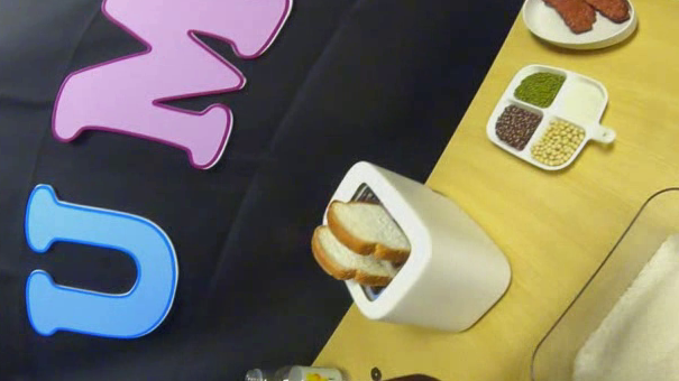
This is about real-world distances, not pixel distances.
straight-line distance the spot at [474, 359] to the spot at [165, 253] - 51.5 cm
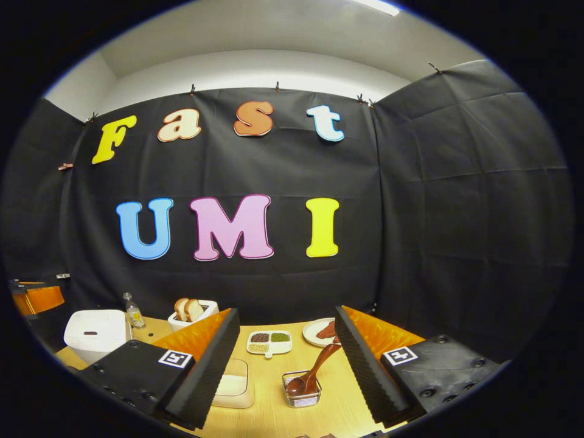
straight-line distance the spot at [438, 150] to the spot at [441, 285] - 68.2 cm
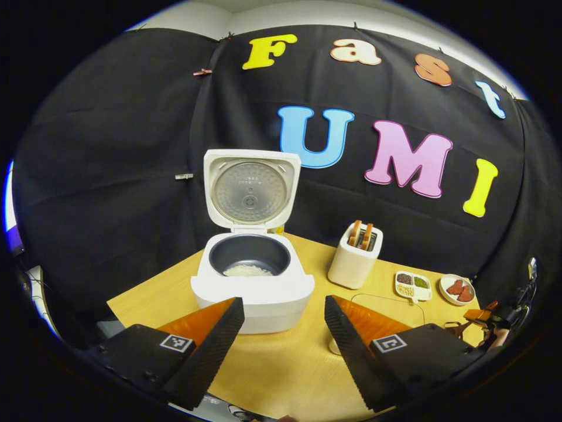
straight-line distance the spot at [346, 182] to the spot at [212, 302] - 67.6 cm
